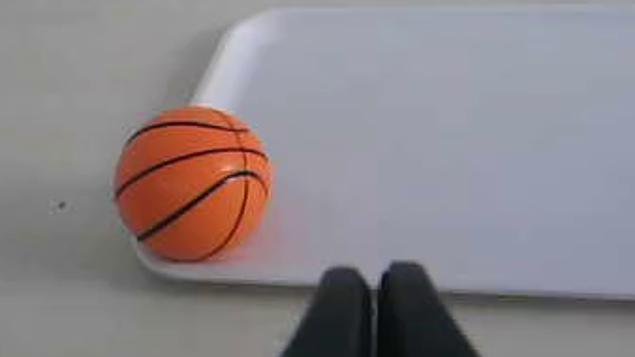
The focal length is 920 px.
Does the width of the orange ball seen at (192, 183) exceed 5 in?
No.
